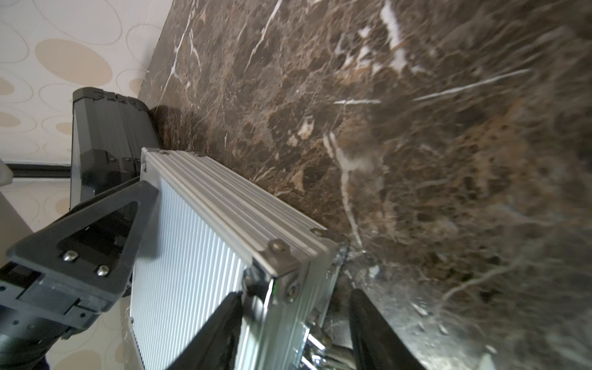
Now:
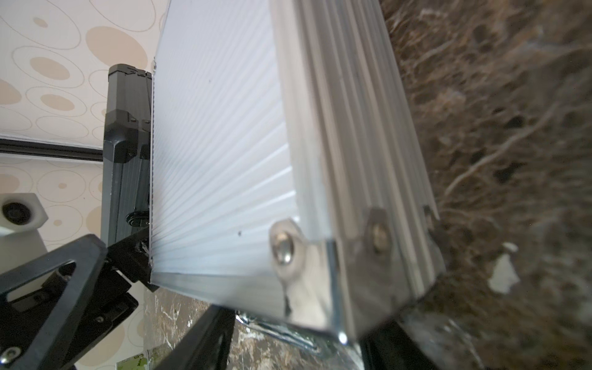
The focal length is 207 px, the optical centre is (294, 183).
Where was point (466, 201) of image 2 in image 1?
[459, 308]
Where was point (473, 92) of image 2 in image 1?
[464, 227]
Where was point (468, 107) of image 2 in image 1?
[460, 237]
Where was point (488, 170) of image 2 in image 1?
[475, 289]
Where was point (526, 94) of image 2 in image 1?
[501, 242]
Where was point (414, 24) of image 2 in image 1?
[415, 153]
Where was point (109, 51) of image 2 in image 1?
[65, 63]
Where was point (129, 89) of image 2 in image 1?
[101, 120]
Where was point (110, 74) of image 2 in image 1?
[76, 101]
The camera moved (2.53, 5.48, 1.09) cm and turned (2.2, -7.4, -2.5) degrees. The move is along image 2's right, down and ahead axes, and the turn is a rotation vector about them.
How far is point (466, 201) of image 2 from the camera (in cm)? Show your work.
In image 1: (459, 308)
Lens distortion: small, but non-square pixels can throw off triangulation
Estimated depth: about 7.1 cm
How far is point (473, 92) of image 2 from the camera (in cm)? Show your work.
In image 1: (464, 227)
Lens distortion: small
Without the rotation = (464, 227) rotated by (-2.2, 7.4, 2.5) degrees = (514, 251)
Parallax in y = 251 - 92 = 159 px
Pixels from centre = 251 - 183 = 68 px
Depth = (focal length * move down - pixels from centre * move ahead) / parallax = (207 * 5.48 - 68 * 1.09) / 159 = (1134.36 - 74.12) / 159 = 1060.24 / 159 = 6.7 cm
